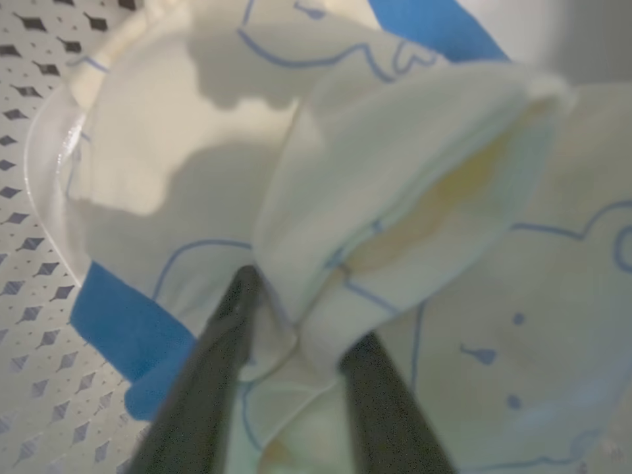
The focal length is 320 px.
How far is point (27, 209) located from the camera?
15.3 centimetres

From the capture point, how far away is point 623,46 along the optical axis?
15.1 cm

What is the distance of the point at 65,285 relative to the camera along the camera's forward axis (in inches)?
6.71

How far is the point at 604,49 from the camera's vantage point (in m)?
0.151

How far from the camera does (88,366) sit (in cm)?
17.4

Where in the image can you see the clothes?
(463,198)

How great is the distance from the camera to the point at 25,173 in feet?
0.472

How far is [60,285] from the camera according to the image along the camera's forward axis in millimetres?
169

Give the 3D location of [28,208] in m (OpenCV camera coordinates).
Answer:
(-0.149, -0.015, 0.153)

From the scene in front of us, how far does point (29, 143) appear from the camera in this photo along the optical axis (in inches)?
5.37
